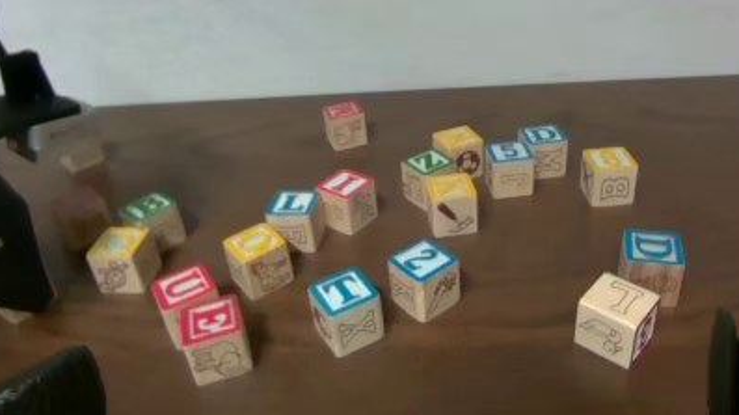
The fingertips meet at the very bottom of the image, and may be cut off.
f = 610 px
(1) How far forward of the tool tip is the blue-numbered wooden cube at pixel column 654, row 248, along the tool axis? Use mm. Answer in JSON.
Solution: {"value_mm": 216}
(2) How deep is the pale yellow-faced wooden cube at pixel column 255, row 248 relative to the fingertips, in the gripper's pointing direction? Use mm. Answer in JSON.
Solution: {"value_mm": 238}
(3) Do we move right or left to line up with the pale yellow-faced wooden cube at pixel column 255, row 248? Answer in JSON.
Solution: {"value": "left"}
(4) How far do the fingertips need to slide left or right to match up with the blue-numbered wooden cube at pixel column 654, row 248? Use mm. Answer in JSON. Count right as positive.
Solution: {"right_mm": 138}
